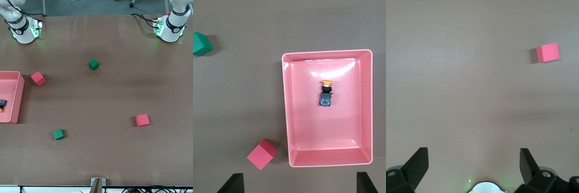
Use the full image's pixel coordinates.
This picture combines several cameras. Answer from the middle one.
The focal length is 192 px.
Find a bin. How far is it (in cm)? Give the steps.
Pixel: (326, 160)
Edge pixels: (285, 110), (372, 106)
Span in pixels = sqrt((372 - 285)**2 + (110 - 106)**2) = 87 px
Actual span ~ 24.1 cm
Distance = focal length * actual span / span in pixels = 192 * 24.1 / 87 = 53.2 cm
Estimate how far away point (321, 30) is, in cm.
58.7
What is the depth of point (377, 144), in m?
0.637
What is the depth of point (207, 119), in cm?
63.5
